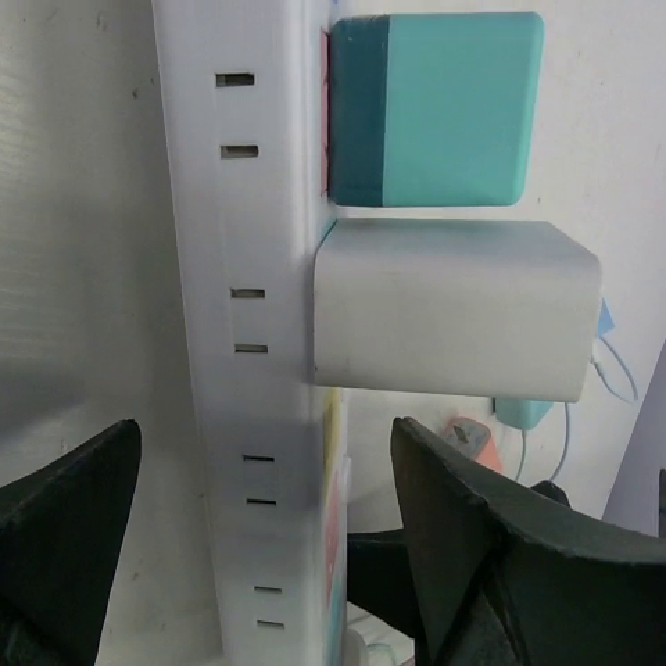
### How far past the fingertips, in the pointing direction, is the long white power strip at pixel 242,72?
around 0.023 meters

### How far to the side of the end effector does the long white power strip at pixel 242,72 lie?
0.002 meters to the left

